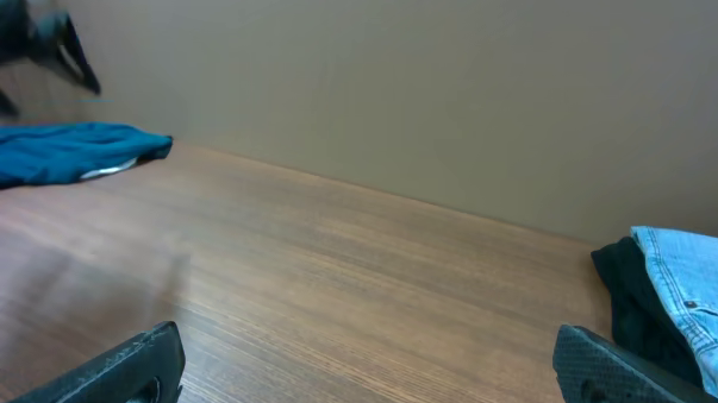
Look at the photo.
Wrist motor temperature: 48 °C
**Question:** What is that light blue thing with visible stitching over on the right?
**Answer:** A piece of denim clothing

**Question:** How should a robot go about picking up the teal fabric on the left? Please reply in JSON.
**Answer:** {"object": "teal fabric", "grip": "pinch a raised fold between the jaws", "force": "gentle but firm", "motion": "lift slowly straight up", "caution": "avoid bumping the dark mechanical shape above it"}

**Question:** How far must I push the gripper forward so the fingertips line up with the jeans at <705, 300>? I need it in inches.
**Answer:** 8.2

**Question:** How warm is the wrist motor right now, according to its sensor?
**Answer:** 48 °C

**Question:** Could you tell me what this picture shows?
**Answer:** A gripper's two dark jaws reach over a wooden surface against a plain wall, with folded fabric on either side and a blurry dark mechanical shape at the upper left.

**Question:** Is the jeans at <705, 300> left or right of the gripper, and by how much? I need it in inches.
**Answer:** 11.7 right

